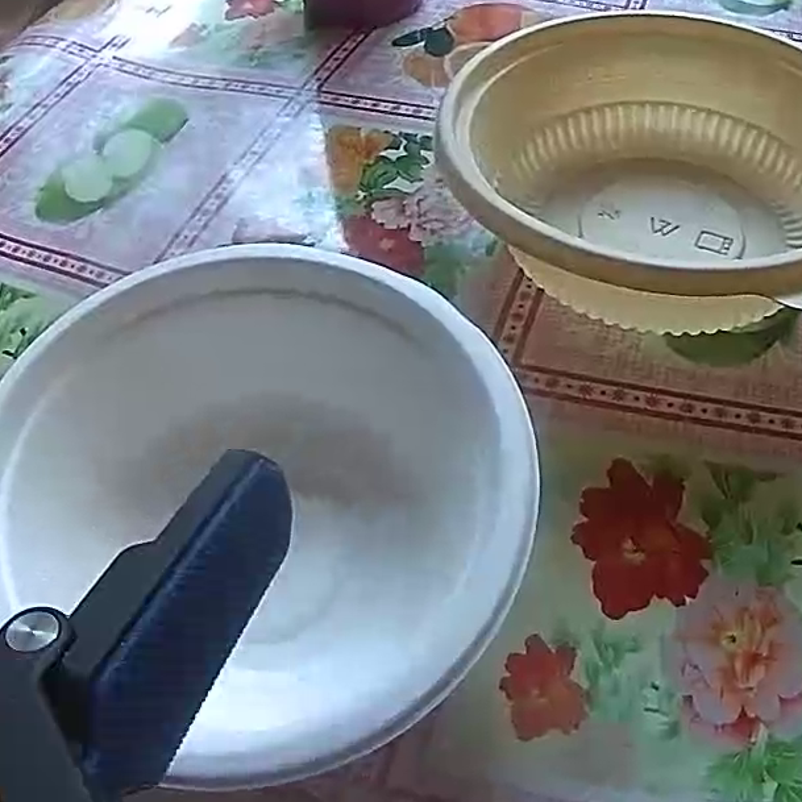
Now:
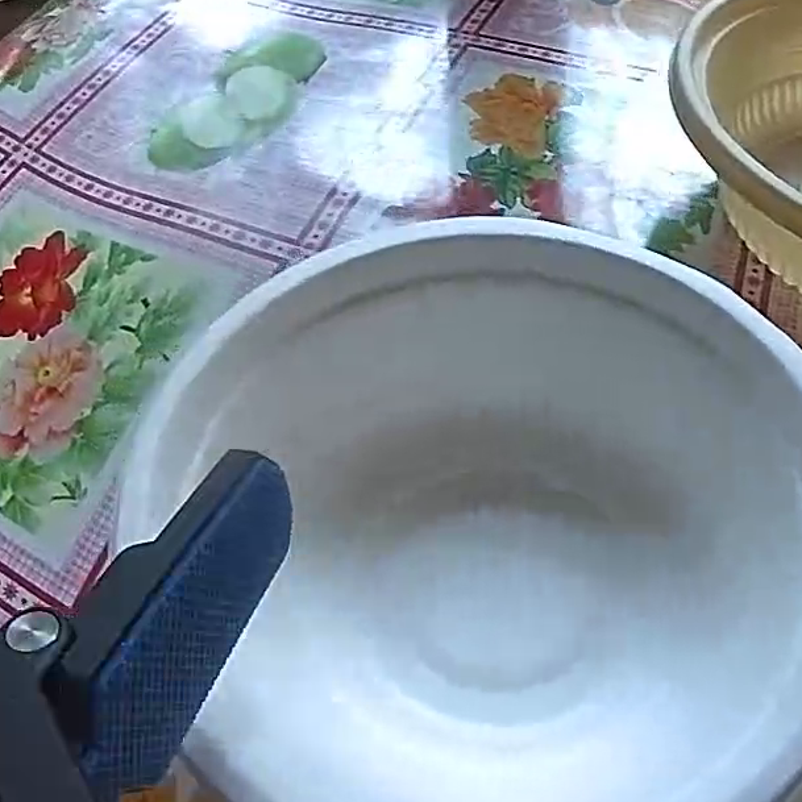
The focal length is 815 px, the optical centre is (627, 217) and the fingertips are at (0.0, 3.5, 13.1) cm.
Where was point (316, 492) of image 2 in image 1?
[122, 480]
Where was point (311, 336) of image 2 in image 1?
[110, 349]
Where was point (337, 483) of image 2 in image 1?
[137, 473]
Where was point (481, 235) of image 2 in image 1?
[248, 258]
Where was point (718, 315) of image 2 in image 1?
[427, 319]
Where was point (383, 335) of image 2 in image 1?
[170, 346]
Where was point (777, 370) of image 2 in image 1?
[467, 363]
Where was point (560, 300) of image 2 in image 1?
[312, 312]
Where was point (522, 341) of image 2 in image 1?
[284, 348]
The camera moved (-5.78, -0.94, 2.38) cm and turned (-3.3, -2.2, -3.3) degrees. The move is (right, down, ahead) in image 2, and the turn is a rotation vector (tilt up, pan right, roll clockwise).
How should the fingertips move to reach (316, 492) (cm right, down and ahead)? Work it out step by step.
In image 1: (122, 480)
Lens distortion: too large to triangulate
Estimated depth ≈ 15.4 cm
Right of the camera ≈ -6.5 cm
Down from the camera ≈ 5.7 cm
Offset = (right, down, depth) - fingertips = (-6.5, 5.7, 15.4) - (0.0, 3.5, 13.1) = (-6.5, 2.2, 2.3) cm
If I closed now, would that point be between the fingertips? no
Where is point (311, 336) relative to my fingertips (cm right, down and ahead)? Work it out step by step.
In image 1: (110, 349)
Lens distortion: too large to triangulate
Estimated depth ≈ 15.3 cm
Right of the camera ≈ -6.3 cm
Down from the camera ≈ 2.4 cm
Offset = (right, down, depth) - fingertips = (-6.3, 2.4, 15.3) - (0.0, 3.5, 13.1) = (-6.3, -1.1, 2.2) cm
If I closed now, would that point be between the fingertips? no
